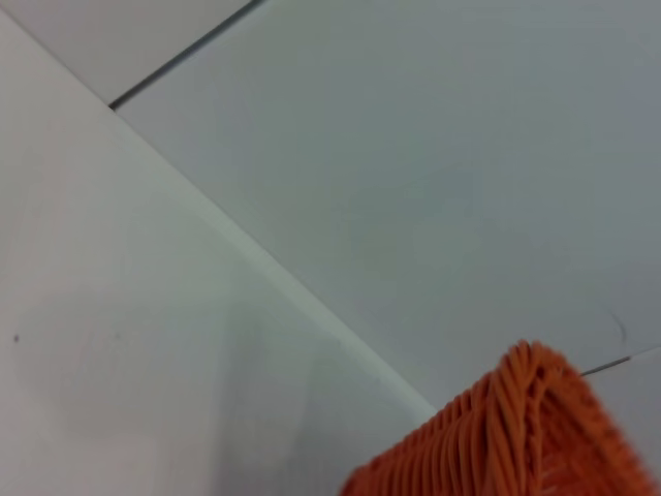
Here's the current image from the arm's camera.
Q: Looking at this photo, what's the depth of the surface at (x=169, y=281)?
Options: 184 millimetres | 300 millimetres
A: 300 millimetres
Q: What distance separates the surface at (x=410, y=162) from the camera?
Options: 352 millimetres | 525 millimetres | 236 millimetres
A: 352 millimetres
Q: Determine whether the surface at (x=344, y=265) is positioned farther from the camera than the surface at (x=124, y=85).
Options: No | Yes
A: Yes
